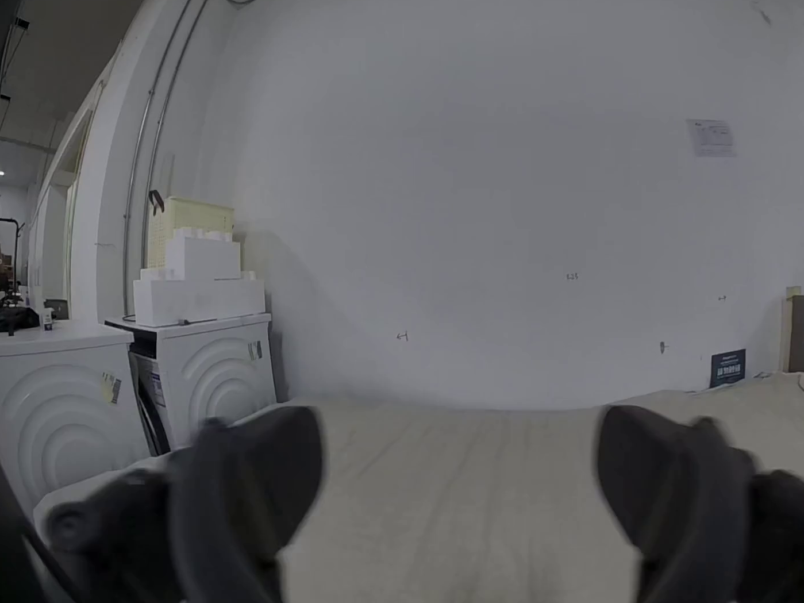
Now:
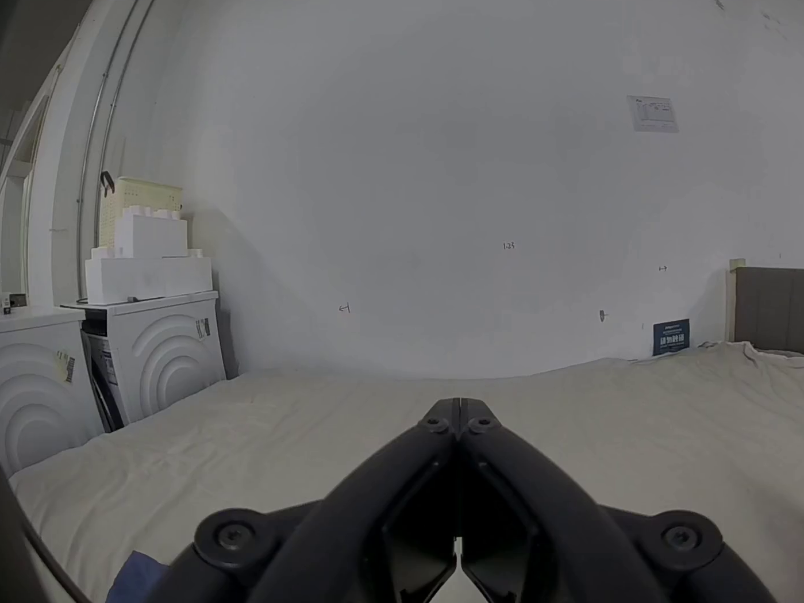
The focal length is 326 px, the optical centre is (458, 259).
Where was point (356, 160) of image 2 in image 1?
[415, 187]
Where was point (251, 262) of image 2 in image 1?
[305, 286]
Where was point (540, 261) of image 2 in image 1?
[602, 292]
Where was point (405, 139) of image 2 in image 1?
[465, 166]
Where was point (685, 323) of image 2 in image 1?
[742, 353]
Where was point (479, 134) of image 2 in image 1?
[540, 161]
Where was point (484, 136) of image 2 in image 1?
[546, 163]
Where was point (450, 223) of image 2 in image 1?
[512, 253]
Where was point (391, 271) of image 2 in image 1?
[451, 300]
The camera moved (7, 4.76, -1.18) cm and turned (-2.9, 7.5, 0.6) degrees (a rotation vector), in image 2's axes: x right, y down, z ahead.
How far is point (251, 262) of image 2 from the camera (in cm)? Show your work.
Same point in image 1: (305, 286)
Lens distortion: too large to triangulate
Depth by eye ≈ 125.8 cm
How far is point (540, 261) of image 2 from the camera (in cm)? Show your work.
Same point in image 1: (602, 292)
Lens distortion: too large to triangulate
Depth by eye ≈ 115.6 cm
